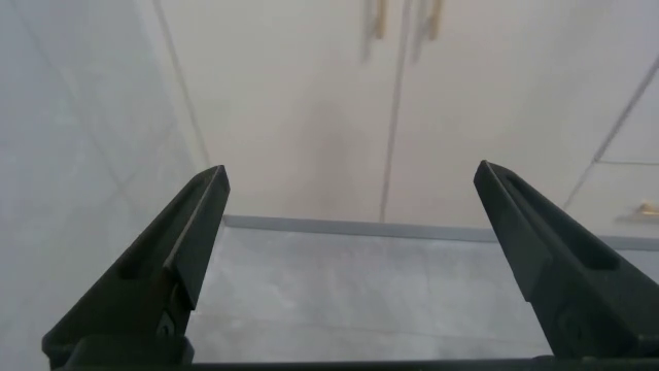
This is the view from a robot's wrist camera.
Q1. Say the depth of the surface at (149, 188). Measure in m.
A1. 0.595 meters.

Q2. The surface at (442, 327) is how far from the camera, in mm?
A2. 721 millimeters.

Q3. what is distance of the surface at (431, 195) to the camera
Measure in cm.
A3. 73.1 centimeters.

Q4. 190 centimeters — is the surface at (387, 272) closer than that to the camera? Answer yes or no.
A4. Yes.

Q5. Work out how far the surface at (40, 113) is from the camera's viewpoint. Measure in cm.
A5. 38.7 centimeters.

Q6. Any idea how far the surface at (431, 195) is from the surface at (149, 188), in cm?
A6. 56.8 centimeters.

